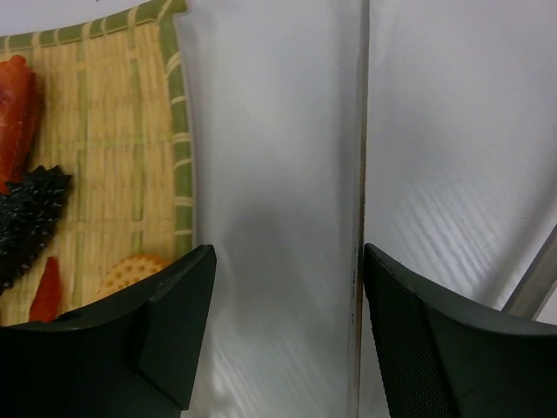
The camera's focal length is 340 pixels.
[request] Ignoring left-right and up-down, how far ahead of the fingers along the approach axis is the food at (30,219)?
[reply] Approximately 2 cm
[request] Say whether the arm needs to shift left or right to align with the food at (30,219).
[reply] Left
